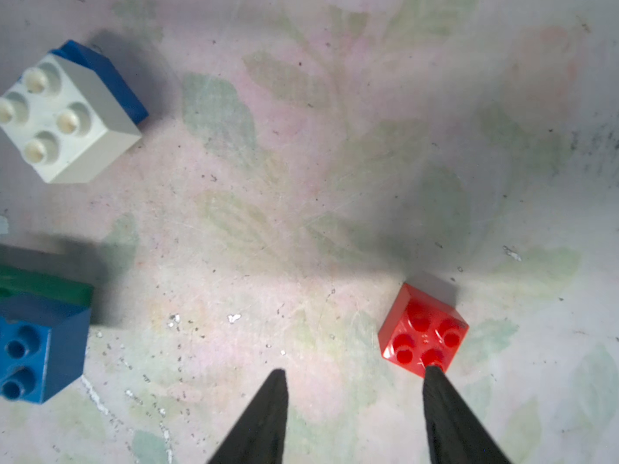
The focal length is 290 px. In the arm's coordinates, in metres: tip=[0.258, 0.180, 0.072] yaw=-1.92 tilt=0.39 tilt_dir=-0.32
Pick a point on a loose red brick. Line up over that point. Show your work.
Loose red brick: pixel (423, 330)
Spot straight below the gripper: (349, 302)
Gap right in the picture ≈ 0.034 m
Gap up in the picture ≈ -0.005 m
Picture right, in the arm's axes = (cos(yaw), sin(yaw)) = (cos(-1.92), sin(-1.92)) = (-0.342, -0.940)
Picture up, in the arm's axes = (-sin(yaw), cos(yaw)) = (0.940, -0.342)
Move = gap right * picture right + gap up * picture up = 0.034 * (-0.342, -0.940) + (-0.005) * (0.940, -0.342) = (-0.016, -0.030) m
New position = tip + move = (0.258, 0.180) + (-0.016, -0.030) = (0.242, 0.150) m
Distance to move = sqrt((-0.016)^2 + (-0.030)^2) = 0.034 m
Already lined up (within 0.02 m)? 0.034 >= 0.02, so no
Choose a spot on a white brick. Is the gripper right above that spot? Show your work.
White brick: pixel (62, 123)
Spot straight below the gripper: (349, 302)
Gap right in the picture ≈ -0.106 m
Gap up in the picture ≈ 0.077 m
Picture right, in the arm's axes = (cos(yaw), sin(yaw)) = (cos(-1.92), sin(-1.92)) = (-0.342, -0.940)
Picture up, in the arm's axes = (-sin(yaw), cos(yaw)) = (0.940, -0.342)
Move = gap right * picture right + gap up * picture up = -0.106 * (-0.342, -0.940) + 0.077 * (0.940, -0.342) = (0.109, 0.073) m
New position = tip + move = (0.258, 0.180) + (0.109, 0.073) = (0.367, 0.253) m
Distance to move = sqrt(0.109^2 + 0.073^2) = 0.131 m
Lined up (within 0.02 m)? 0.131 >= 0.02, so no
